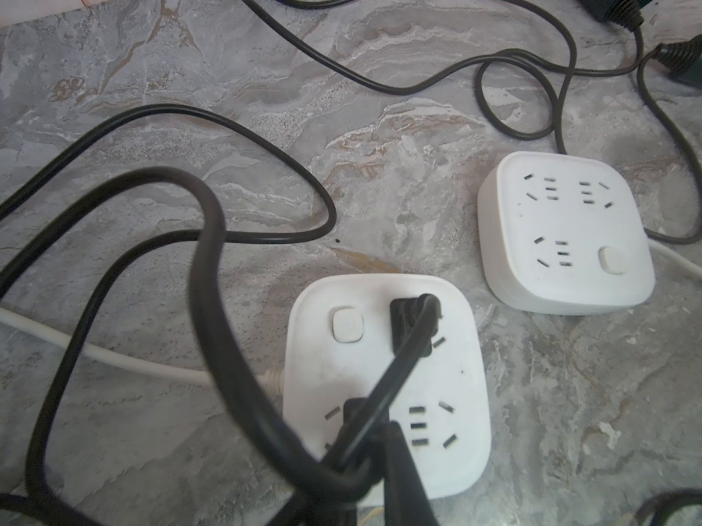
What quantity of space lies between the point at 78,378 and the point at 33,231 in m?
0.087

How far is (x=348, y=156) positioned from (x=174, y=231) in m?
0.119

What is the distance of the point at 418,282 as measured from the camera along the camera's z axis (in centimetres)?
14.8

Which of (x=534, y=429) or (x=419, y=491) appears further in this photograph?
(x=534, y=429)

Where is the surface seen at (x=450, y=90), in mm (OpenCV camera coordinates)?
(83, -133, 239)

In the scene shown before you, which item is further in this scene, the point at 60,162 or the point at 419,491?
the point at 60,162

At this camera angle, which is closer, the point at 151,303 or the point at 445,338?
the point at 445,338

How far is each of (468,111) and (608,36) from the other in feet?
0.627

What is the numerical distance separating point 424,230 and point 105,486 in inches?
8.19

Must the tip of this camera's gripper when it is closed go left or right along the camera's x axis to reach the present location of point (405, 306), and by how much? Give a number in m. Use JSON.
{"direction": "right", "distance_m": 0.019}

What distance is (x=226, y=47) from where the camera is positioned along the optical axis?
237 millimetres

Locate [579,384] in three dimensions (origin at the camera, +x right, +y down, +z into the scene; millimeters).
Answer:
(139, 69, 168)

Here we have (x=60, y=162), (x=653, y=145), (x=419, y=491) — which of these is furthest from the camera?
(x=653, y=145)

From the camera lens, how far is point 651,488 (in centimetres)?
15.1

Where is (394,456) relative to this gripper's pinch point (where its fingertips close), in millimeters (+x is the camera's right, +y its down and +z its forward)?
(5, -5, -19)

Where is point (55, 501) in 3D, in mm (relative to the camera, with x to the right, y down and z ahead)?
(-131, 100, 139)

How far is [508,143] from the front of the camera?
0.225 metres

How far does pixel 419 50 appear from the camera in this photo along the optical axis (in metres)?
0.252

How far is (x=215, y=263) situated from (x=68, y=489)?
0.157 meters

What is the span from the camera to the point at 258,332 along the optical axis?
0.552 ft

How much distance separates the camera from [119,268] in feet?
0.575

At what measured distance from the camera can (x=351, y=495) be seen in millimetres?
65

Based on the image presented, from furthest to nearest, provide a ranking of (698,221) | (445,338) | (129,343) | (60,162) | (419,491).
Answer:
(698,221)
(60,162)
(129,343)
(445,338)
(419,491)

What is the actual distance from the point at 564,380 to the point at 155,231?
259mm

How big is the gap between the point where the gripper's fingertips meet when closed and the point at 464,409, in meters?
0.061

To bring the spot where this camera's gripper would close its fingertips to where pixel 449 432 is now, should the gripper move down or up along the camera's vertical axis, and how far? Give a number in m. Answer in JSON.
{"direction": "down", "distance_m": 0.020}

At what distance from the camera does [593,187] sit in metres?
0.179
